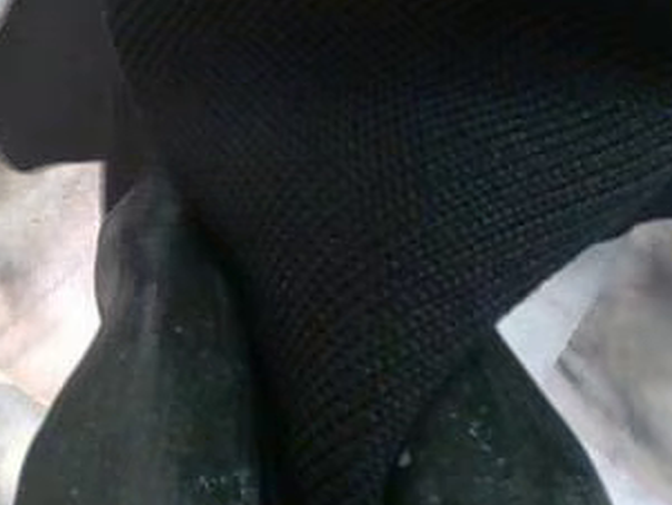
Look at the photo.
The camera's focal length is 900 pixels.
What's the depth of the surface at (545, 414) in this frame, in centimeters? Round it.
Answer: approx. 6 cm
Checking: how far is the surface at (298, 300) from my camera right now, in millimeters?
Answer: approx. 63 mm
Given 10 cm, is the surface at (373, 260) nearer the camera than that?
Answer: yes
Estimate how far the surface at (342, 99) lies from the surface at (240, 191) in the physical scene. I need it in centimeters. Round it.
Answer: approx. 1 cm
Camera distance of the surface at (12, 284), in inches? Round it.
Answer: approx. 33 in
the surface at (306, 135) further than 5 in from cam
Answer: no
